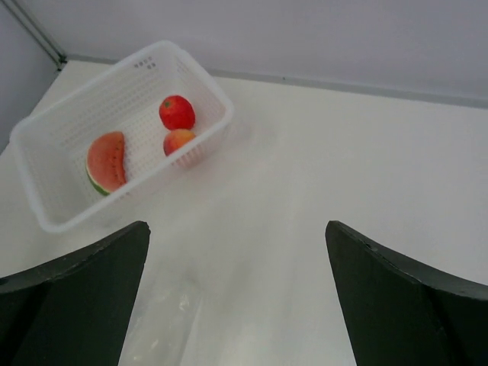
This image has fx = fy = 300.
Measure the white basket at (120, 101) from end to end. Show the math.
Actual span ≈ 35.3 cm
Edges: (26, 194), (215, 80)
Span in the image = √((215 - 26)² + (194 - 80)²) = 221 px
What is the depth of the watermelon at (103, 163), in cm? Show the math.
Actual span ≈ 6.2 cm
Edges: (86, 164), (122, 162)
Span in the image = √((122 - 86)² + (164 - 162)²) = 36 px
Distance = focal length · actual span / span in the image = 300 · 6.2 / 36 = 51.7 cm
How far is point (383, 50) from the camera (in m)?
0.51
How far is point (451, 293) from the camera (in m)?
0.06
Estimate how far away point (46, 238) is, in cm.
54.1
